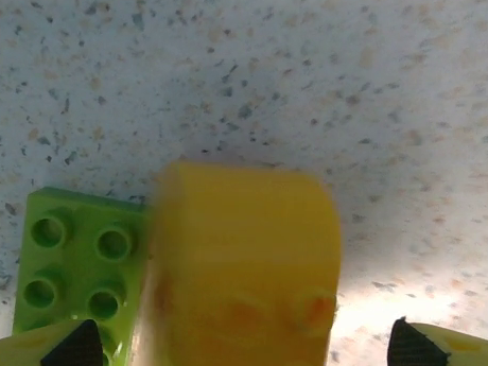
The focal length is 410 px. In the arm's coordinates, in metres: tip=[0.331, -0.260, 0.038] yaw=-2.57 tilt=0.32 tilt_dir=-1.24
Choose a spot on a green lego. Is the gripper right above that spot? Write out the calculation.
Green lego: pixel (84, 242)
Spot straight below the gripper: (244, 343)
Error right in the image: about -0.040 m
Error up in the image: about 0.020 m
Image right, in the arm's axes = (cos(yaw), sin(yaw)) = (cos(-2.57), sin(-2.57)) = (-0.841, -0.541)
Image up, in the arm's axes = (-sin(yaw), cos(yaw)) = (0.541, -0.841)
Move = error right * image right + error up * image up = -0.040 * (-0.841, -0.541) + 0.020 * (0.541, -0.841) = (0.044, 0.005) m
New position = tip + move = (0.331, -0.260) + (0.044, 0.005) = (0.375, -0.255) m
Distance to move = sqrt(0.044^2 + 0.005^2) = 0.044 m
Lined up (within 0.02 m)? 0.044 >= 0.02, so no
